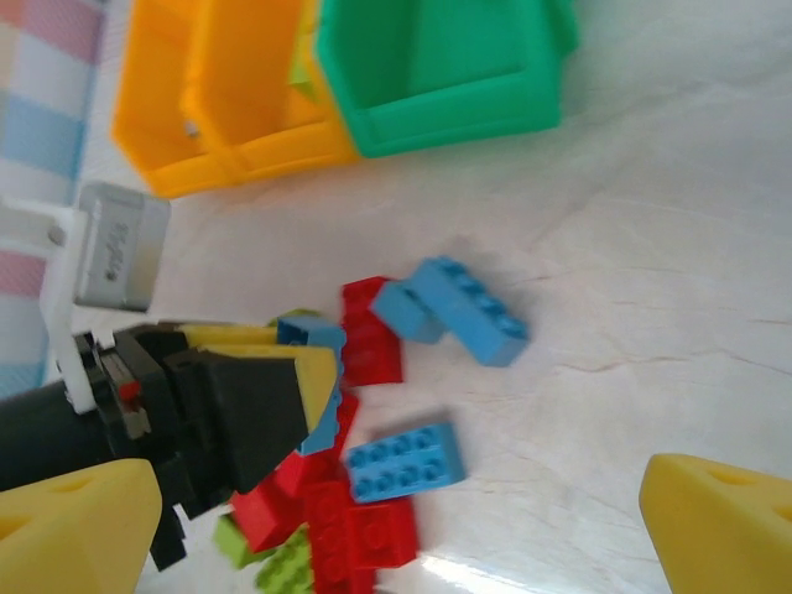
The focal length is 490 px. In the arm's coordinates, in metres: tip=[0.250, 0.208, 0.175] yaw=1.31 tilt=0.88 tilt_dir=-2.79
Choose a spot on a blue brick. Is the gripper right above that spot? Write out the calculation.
Blue brick: at (397, 306)
Going straight down, the gripper lands at: (601, 438)
Error right in the image ≈ -0.091 m
Error up in the image ≈ 0.069 m
Image right, in the arm's axes = (cos(yaw), sin(yaw)) = (cos(1.31), sin(1.31)) = (0.258, 0.966)
Image up, in the arm's axes = (-sin(yaw), cos(yaw)) = (-0.966, 0.258)
Move = error right * image right + error up * image up = -0.091 * (0.258, 0.966) + 0.069 * (-0.966, 0.258) = (-0.090, -0.070) m
Goal = tip + move = (0.250, 0.208) + (-0.090, -0.070) = (0.160, 0.138) m
Length of the move = sqrt((-0.090)^2 + (-0.070)^2) = 0.114 m
Lined up (within 0.02 m)? 0.114 >= 0.02, so no
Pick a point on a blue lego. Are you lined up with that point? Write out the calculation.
Blue lego: at (418, 460)
Going straight down, the gripper lands at: (601, 438)
Error right in the image ≈ -0.089 m
Error up in the image ≈ -0.012 m
Image right, in the arm's axes = (cos(yaw), sin(yaw)) = (cos(1.31), sin(1.31)) = (0.258, 0.966)
Image up, in the arm's axes = (-sin(yaw), cos(yaw)) = (-0.966, 0.258)
Move = error right * image right + error up * image up = -0.089 * (0.258, 0.966) + (-0.012) * (-0.966, 0.258) = (-0.011, -0.089) m
Goal = tip + move = (0.250, 0.208) + (-0.011, -0.089) = (0.239, 0.119) m
Length of the move = sqrt((-0.011)^2 + (-0.089)^2) = 0.090 m
Lined up (within 0.02 m)? 0.090 >= 0.02, so no
